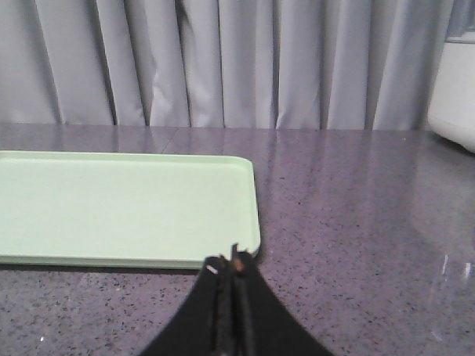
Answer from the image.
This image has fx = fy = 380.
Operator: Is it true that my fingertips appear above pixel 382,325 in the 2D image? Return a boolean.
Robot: true
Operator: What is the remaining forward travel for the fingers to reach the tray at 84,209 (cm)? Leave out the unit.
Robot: 26.2
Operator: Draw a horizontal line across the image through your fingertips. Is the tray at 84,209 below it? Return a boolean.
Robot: false
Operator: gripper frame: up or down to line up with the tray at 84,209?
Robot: down
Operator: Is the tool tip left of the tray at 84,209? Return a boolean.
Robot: false
